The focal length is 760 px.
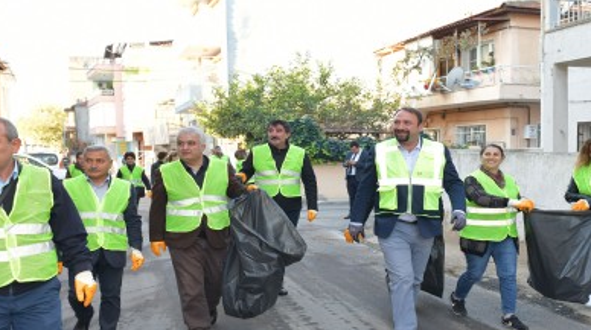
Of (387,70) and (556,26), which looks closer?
(556,26)

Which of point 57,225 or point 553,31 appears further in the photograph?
point 553,31

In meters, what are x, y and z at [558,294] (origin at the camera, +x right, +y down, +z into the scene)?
(2.26, 1.11, 6.39)

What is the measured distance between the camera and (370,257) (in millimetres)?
10348

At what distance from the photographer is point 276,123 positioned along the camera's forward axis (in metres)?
8.01

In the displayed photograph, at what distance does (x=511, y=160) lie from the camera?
34.7 feet

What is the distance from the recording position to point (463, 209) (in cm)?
564

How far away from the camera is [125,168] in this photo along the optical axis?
42.7 ft

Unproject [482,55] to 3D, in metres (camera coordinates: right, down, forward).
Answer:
(6.23, -3.66, 25.29)

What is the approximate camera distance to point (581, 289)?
6.28 metres

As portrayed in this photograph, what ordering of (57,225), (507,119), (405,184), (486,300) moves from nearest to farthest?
(57,225)
(405,184)
(486,300)
(507,119)

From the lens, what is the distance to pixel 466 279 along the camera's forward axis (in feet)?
21.8

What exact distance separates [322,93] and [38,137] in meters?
55.6

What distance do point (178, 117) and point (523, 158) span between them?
114ft

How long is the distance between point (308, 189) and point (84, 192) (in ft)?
8.91

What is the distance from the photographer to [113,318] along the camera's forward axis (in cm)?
586

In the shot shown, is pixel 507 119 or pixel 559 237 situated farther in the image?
pixel 507 119

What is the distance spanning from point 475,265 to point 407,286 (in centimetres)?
128

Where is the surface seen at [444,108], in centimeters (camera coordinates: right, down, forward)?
(535, -203, 2728)

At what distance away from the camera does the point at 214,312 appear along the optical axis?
6.28 metres

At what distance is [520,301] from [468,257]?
1171 mm

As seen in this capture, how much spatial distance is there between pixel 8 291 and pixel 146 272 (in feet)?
18.6

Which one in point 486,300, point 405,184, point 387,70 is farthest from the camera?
point 387,70
